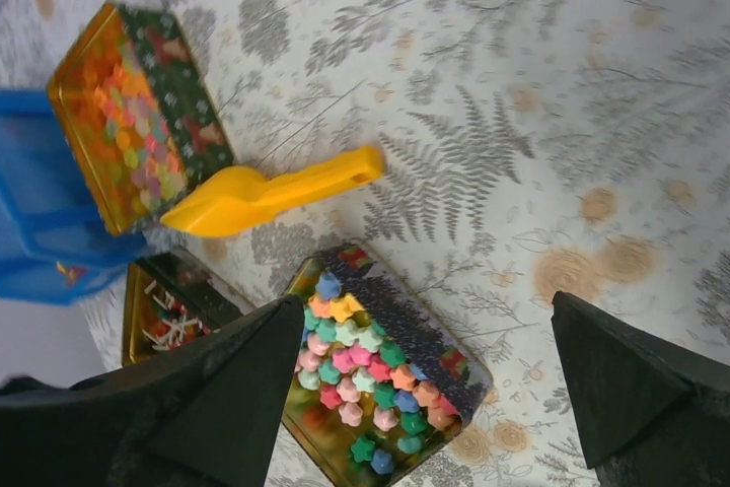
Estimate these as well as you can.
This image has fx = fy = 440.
fingertip approach offset of the yellow scoop located at (237, 200)	176 millimeters
the yellow scoop located at (237, 200) L/R of the jaws	left
